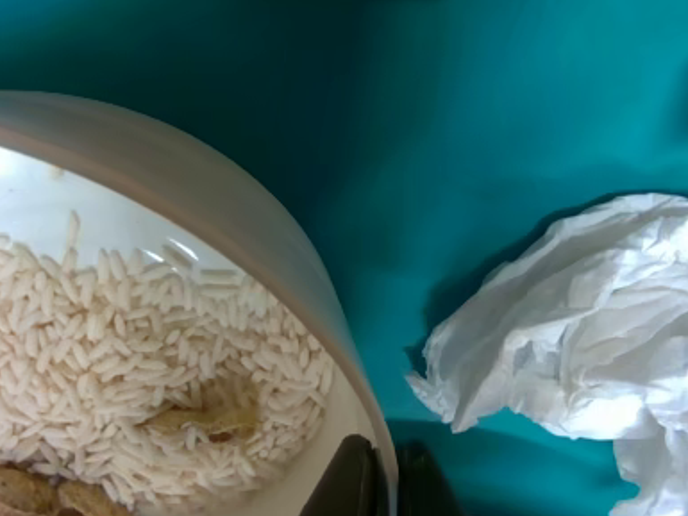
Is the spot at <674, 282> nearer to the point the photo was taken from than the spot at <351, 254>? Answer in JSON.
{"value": true}
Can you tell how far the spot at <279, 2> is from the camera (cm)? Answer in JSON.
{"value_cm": 10.0}
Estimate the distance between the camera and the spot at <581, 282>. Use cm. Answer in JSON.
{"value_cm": 9.7}
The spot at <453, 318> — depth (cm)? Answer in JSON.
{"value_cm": 11.3}
